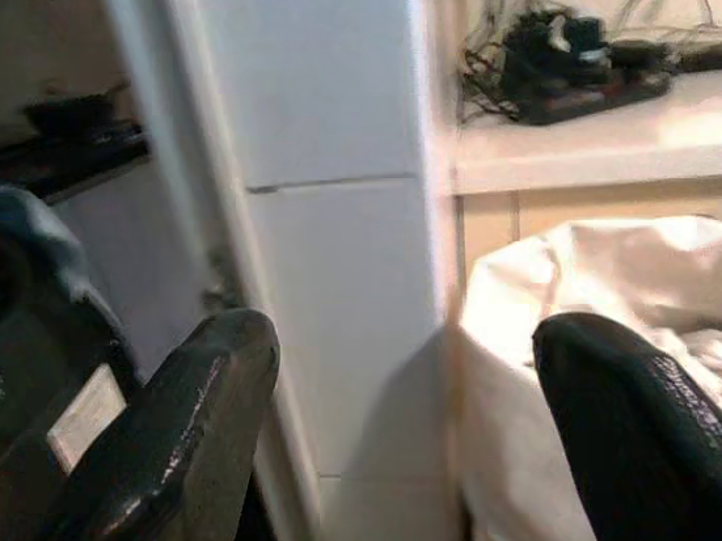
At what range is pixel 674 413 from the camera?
64mm

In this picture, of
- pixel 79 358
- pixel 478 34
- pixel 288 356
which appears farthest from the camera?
pixel 478 34

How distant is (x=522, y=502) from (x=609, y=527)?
276 millimetres

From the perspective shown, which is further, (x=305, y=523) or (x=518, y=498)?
(x=305, y=523)

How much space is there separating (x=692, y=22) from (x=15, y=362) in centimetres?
101.4

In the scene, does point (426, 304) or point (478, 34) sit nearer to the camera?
point (426, 304)

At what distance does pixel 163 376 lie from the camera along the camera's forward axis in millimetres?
73

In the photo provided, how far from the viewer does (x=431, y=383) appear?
1.321 feet

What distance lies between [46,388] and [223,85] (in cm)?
19.4

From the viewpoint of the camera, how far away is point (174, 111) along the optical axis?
0.351m

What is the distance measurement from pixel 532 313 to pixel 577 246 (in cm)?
8.5

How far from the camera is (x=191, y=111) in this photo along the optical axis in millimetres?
344

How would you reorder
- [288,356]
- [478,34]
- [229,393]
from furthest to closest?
[478,34]
[288,356]
[229,393]

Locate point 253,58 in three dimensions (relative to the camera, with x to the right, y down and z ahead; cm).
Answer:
(-6.3, -12.4, 31.3)

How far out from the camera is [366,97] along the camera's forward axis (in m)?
0.315

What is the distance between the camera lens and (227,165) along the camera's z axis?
339 mm

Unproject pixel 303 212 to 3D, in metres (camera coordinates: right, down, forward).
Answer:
(-0.039, -0.038, 0.355)

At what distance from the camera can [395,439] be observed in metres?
0.435

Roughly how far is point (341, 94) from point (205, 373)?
0.272 metres

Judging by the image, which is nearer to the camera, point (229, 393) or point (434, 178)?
point (229, 393)

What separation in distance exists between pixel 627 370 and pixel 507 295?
14.48 inches

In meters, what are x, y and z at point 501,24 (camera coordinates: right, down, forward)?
(0.232, -0.408, 0.879)

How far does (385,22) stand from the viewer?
0.969ft
